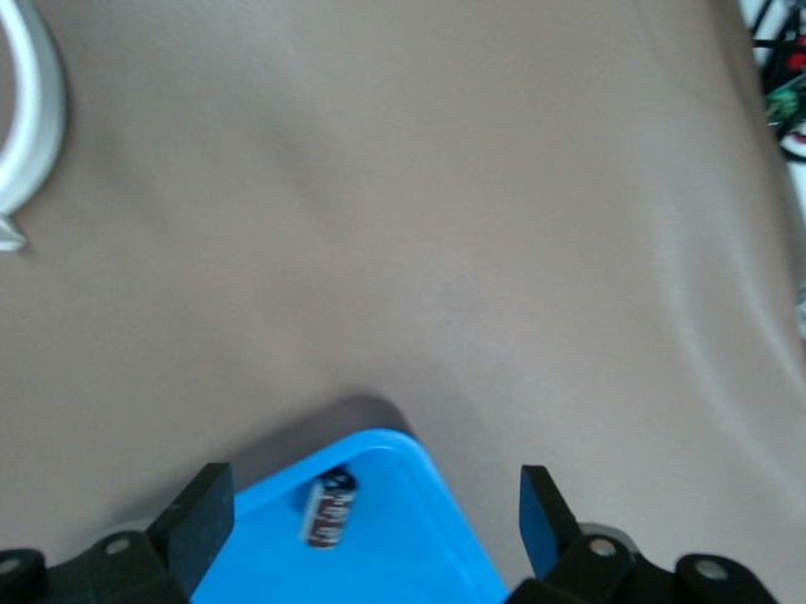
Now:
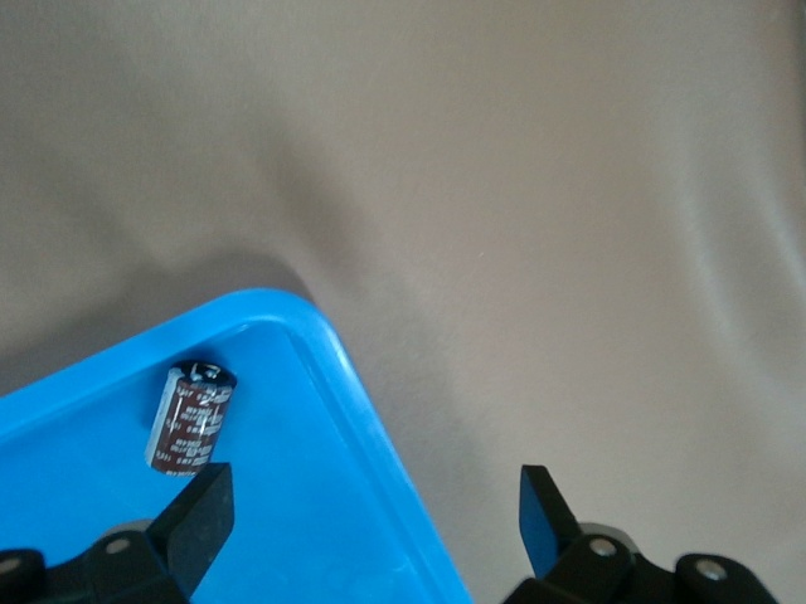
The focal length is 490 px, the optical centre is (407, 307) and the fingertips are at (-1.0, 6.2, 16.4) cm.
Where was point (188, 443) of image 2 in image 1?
[329, 529]
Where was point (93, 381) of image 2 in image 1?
[271, 495]
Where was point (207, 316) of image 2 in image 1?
[341, 448]
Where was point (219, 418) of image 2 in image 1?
[347, 511]
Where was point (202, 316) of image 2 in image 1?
[337, 448]
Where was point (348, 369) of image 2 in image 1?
[434, 473]
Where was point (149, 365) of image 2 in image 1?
[302, 481]
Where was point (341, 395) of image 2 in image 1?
[430, 491]
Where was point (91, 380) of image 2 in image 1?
[269, 495]
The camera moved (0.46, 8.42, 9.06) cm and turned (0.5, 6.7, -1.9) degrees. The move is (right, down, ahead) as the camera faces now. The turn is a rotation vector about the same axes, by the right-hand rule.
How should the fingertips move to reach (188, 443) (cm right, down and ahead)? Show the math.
Match in image 1: (329, 529)
Lens distortion: small
With the camera's turn undone = (329, 529) rotated by (-0.5, -6.7, 1.9) degrees = (261, 537)
Disparity in y = 537 - 443 = 94 px
Pixels from centre = 537 - 307 = 230 px
Depth = (focal length × move down - pixels from centre × move ahead) / disparity = (490 × 8.42 - 230 × 9.06) / 94 = (4125.8 - 2083.8) / 94 = 2042 / 94 = 21.7 cm
Right of the camera = (x - centre x) × depth / focal length = (188 - 407) × 21.7 / 490 = -9.7 cm
Down from the camera = (y - centre y) × depth / focal length = (443 - 307) × 21.7 / 490 = 6.0 cm
Offset = (right, down, depth) - fingertips = (-9.7, 6.0, 21.7) - (-1.0, 6.2, 16.4) = (-8.7, -0.2, 5.3) cm
Between the fingers? no
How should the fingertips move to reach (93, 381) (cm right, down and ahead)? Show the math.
Match in image 1: (271, 495)
Lens distortion: small
With the camera's turn undone = (271, 495) rotated by (-0.5, -6.7, 1.9) degrees = (200, 502)
Disparity in y = 502 - 381 = 121 px
Pixels from centre = 502 - 307 = 195 px
Depth = (focal length × move down - pixels from centre × move ahead) / disparity = (490 × 8.42 - 195 × 9.06) / 121 = (4125.8 - 1766.7) / 121 = 2359.1 / 121 = 19.5 cm
Right of the camera = (x - centre x) × depth / focal length = (93 - 407) × 19.5 / 490 = -12.5 cm
Down from the camera = (y - centre y) × depth / focal length = (381 - 307) × 19.5 / 490 = 2.9 cm
Offset = (right, down, depth) - fingertips = (-12.5, 2.9, 19.5) - (-1.0, 6.2, 16.4) = (-11.5, -3.3, 3.1) cm
Between the fingers? no
